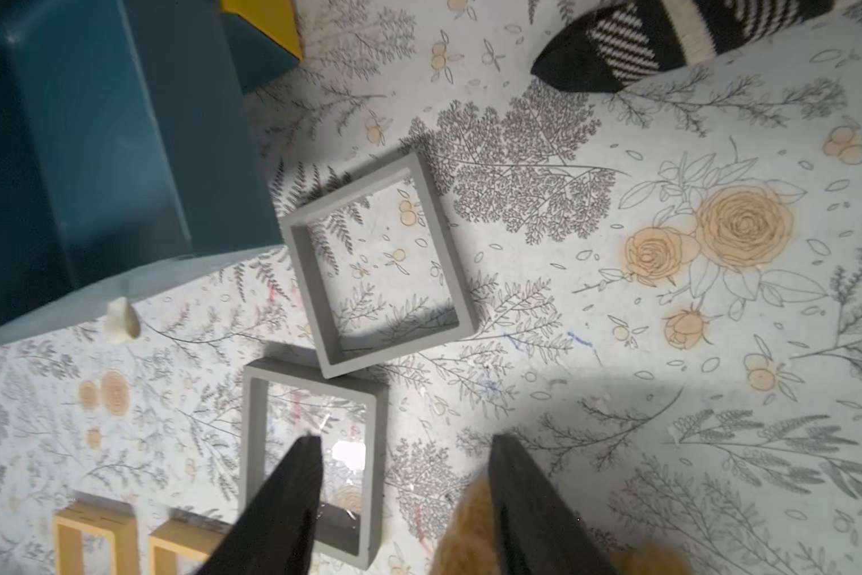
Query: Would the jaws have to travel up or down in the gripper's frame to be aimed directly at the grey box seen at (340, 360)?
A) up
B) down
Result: B)
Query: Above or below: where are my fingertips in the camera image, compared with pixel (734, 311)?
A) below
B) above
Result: A)
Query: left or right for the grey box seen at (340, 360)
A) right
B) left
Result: B)
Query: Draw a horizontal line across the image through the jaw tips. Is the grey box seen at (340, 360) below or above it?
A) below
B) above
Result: B)
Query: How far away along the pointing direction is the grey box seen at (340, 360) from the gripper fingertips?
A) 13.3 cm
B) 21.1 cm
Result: A)
